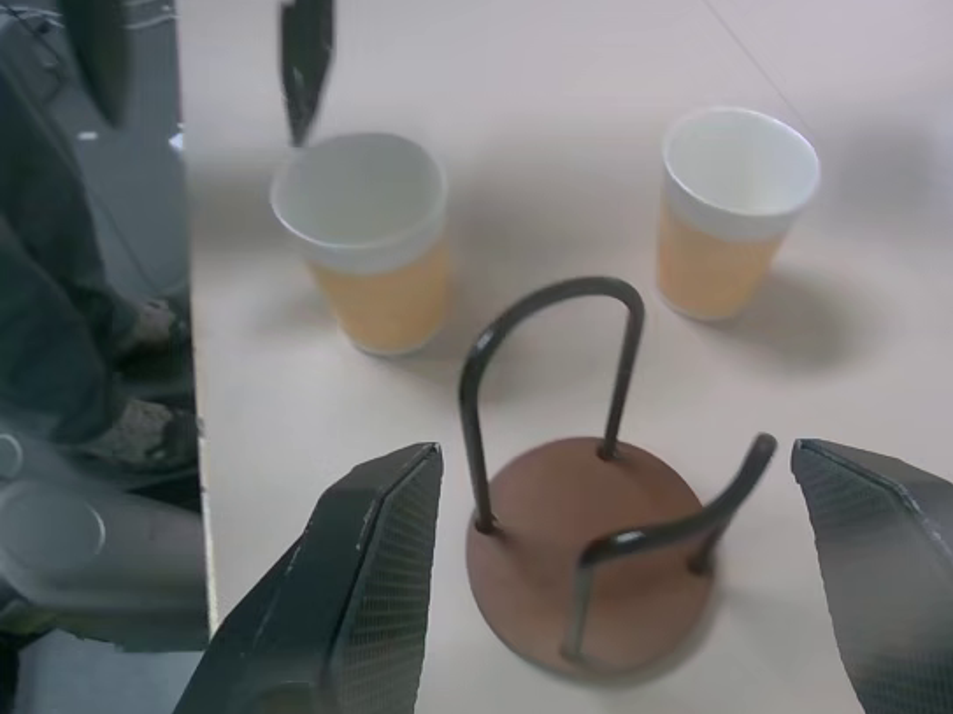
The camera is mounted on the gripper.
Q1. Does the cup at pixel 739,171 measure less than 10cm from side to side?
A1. yes

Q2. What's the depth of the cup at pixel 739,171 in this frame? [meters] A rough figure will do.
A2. The camera is separated from the cup at pixel 739,171 by 0.32m.

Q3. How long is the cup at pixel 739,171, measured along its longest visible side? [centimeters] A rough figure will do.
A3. Based on the photo, the length of the cup at pixel 739,171 is estimated at 10cm.

